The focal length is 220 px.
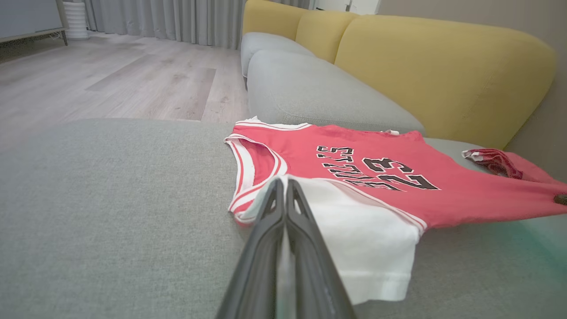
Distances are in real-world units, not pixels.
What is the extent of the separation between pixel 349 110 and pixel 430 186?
0.43m

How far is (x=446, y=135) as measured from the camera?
0.74 m

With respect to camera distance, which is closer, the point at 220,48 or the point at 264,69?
the point at 264,69

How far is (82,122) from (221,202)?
324 millimetres

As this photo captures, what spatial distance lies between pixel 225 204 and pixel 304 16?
2.64 metres

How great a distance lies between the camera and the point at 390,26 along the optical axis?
41.39 inches

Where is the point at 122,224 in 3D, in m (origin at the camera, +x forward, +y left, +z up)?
(0.196, 0.149, -0.051)

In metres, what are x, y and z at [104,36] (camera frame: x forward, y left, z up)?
(2.543, 2.198, 1.630)

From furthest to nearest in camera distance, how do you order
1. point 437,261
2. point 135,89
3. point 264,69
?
point 135,89
point 264,69
point 437,261

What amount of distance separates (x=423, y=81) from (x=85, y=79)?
6.526 ft

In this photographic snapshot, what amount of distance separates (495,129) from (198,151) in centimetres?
93.4

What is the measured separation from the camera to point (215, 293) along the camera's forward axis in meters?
0.16

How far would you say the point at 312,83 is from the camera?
80.3 cm

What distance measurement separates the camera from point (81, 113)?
3.403 feet

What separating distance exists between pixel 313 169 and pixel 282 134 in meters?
0.12

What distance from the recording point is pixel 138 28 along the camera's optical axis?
286.5cm

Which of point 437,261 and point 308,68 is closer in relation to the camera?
point 437,261

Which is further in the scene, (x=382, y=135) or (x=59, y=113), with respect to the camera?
(x=59, y=113)

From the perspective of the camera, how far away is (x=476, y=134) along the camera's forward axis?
70.6 centimetres

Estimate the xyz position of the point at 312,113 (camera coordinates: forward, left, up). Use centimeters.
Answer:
(63.1, -8.3, 16.2)

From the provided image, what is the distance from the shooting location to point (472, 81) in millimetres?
654

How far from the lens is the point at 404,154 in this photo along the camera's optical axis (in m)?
0.40

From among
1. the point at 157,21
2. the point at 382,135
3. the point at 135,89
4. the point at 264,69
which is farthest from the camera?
the point at 157,21
